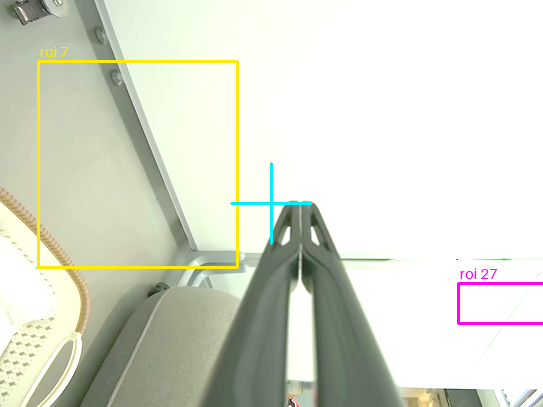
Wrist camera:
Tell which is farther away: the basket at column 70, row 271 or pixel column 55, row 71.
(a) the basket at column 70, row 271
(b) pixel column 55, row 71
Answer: (b)
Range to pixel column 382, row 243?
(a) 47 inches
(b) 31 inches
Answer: (b)
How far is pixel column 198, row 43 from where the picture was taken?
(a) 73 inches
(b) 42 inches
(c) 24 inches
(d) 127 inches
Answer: (c)
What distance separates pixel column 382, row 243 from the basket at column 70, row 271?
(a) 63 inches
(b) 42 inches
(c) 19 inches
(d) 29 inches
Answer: (d)
